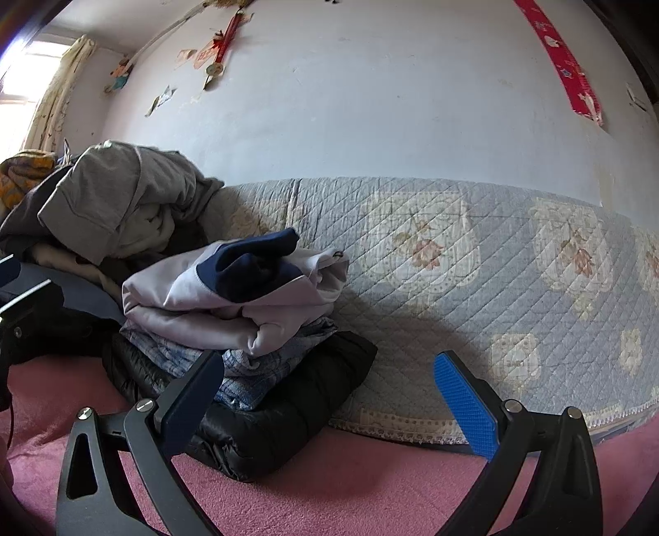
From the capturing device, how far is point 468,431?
7.3 centimetres

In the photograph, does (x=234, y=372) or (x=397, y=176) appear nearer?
(x=234, y=372)

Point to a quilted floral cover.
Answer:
(494, 289)

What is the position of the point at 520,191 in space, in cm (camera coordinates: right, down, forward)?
(32.0, -14.6, 31.7)

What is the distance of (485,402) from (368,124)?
548 mm

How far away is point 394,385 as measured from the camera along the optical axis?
30.3 centimetres

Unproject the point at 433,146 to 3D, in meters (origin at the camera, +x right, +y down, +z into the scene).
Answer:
(0.205, -0.262, 0.423)

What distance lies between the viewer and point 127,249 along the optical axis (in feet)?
1.082

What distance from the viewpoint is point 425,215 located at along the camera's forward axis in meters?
0.369

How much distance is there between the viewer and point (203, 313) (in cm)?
20.4

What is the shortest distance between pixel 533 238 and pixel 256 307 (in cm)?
39.7

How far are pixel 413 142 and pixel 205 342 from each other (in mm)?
492

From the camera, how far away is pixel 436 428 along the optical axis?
24.4cm

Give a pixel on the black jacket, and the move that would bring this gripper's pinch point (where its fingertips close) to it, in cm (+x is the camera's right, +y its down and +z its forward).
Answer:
[288, 412], offset (-3.5, 7.2, 5.4)

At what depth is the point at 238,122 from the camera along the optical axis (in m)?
0.595

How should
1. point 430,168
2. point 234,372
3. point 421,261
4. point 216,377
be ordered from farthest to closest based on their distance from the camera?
point 430,168
point 421,261
point 234,372
point 216,377

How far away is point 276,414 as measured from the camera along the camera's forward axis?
17.7 cm

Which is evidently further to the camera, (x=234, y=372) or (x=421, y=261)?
(x=421, y=261)

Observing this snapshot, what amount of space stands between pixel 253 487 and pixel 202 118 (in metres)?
0.954
